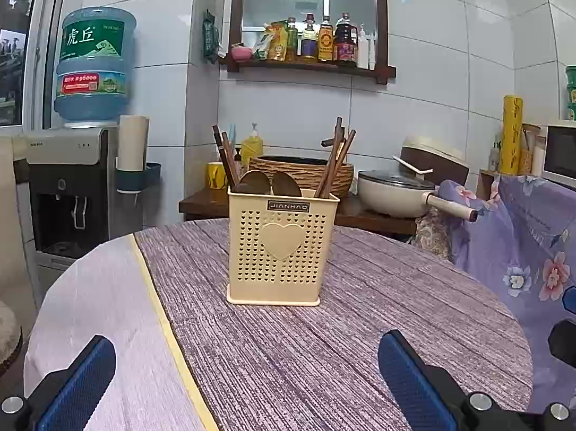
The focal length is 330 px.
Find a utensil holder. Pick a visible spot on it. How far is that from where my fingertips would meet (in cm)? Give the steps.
Where the fingertips would meet: pixel (245, 326), depth ≈ 13.1 cm
Utensil holder: pixel (278, 236), depth ≈ 41.4 cm
Ahead = object depth − fingertip depth = 41.4 − 13.1 = 28.3 cm
Right of the fingertips ≈ 4.2 cm
Down from the fingertips ≈ -4.2 cm
Total distance = √(ahead² + right² + down²) = √(28.3² + 4.2² + (-4.2)²) = 28.9 cm
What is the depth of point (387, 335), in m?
0.10
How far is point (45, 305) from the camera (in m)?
0.39
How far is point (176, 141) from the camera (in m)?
1.07
